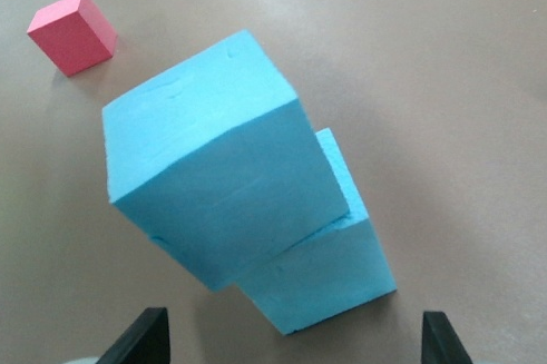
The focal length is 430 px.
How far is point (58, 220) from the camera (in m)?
0.323
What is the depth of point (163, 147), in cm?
12.9
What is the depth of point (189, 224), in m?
0.139
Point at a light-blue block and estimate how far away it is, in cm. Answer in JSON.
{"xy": [220, 171], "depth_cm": 13.1}
